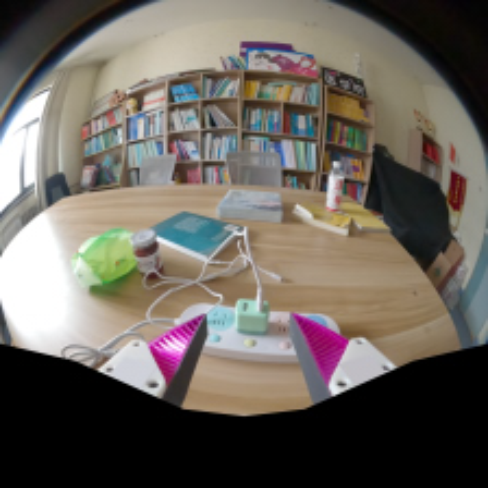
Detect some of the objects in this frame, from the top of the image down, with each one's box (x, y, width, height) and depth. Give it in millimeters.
wooden bookshelf: [113, 70, 209, 120], 1813 mm
wooden bookshelf: [318, 85, 59, 120], 1405 mm
wooden bookshelf: [81, 102, 45, 90], 1874 mm
gray mesh chair: [227, 150, 56, 37], 1394 mm
gray mesh chair: [139, 155, 37, 30], 1814 mm
clear plastic bottle: [327, 161, 17, 50], 629 mm
thick gray book: [218, 190, 65, 32], 634 mm
yellow book: [340, 200, 50, 33], 630 mm
yellow book: [292, 203, 59, 32], 603 mm
teal book: [152, 211, 92, 50], 487 mm
green plastic bag: [72, 229, 65, 59], 330 mm
brown glass jar: [131, 229, 32, 50], 325 mm
green charger: [235, 298, 35, 37], 221 mm
white power strip: [174, 303, 166, 61], 226 mm
white power strip: [98, 340, 68, 59], 71 mm

